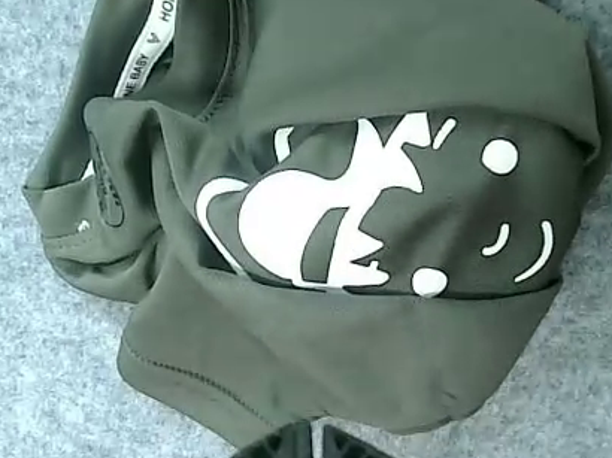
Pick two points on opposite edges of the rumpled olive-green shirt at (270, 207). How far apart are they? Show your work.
True size ≈ 18.9 cm
Edges: (30, 207), (584, 207)
Size in pixels = 584 - 30 = 554 px
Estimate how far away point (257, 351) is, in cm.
24.0
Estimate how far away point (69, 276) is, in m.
0.251
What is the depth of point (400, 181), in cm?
19.4
